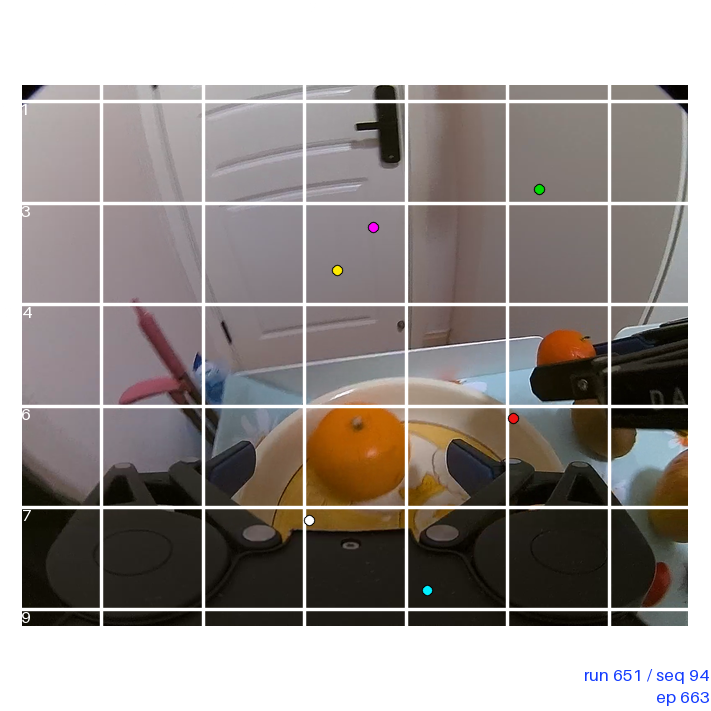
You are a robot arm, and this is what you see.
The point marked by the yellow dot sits 1.090m from the camera.
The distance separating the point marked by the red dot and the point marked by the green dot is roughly 0.620m.
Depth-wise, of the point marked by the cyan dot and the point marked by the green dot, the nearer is the point marked by the cyan dot.
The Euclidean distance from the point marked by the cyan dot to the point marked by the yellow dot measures 1.126m.
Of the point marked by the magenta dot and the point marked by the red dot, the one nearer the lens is the point marked by the red dot.
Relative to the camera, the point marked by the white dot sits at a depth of 0.177m.
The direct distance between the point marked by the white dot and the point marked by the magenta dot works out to 1.006m.
